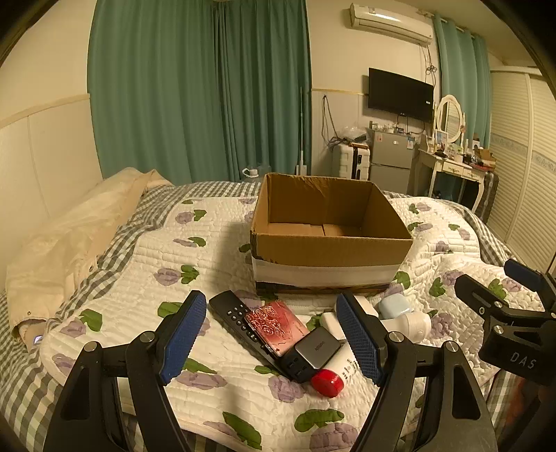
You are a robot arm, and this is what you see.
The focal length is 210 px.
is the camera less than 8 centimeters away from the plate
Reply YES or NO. No plate in view
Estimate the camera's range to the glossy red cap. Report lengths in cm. 17.8
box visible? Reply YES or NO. YES
